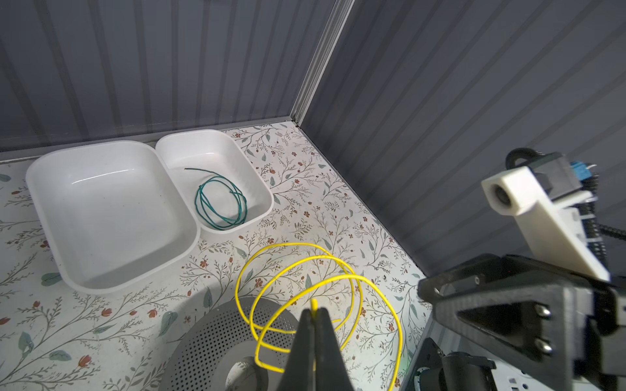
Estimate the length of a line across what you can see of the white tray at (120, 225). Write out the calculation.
Physical span ≈ 22.9 cm
Edges: (90, 145), (141, 278)
Span in the image = √((141 - 90)² + (278 - 145)²) = 142 px
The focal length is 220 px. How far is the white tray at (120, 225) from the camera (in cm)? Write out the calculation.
Depth = focal length · physical span / span in the image = 220 · 22.9 / 142 = 35.5 cm
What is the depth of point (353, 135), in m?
0.727
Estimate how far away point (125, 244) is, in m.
0.367
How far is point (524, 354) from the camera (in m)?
0.145
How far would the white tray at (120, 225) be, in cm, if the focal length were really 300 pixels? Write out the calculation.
Depth = focal length · physical span / span in the image = 300 · 22.9 / 142 = 48.4 cm
